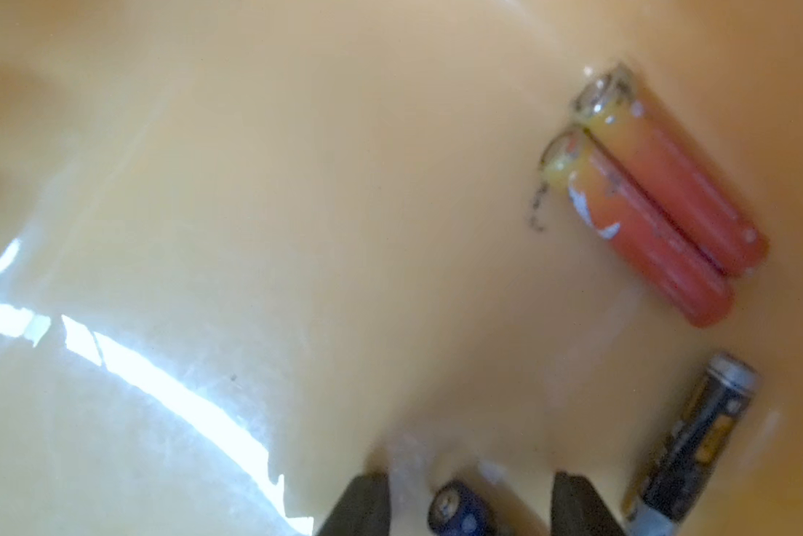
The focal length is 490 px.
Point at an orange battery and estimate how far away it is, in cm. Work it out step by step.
Pixel: (622, 114)
Endpoints: (590, 83), (762, 261)
Apparent size = √((762 - 590)² + (261 - 83)²) = 248 px
Real size ≈ 4.3 cm
Depth = focal length · real size / apparent size = 490 · 4.3 / 248 = 8.5 cm
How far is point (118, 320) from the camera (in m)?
0.084
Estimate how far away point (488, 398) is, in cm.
9.8
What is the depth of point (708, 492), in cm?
11.2
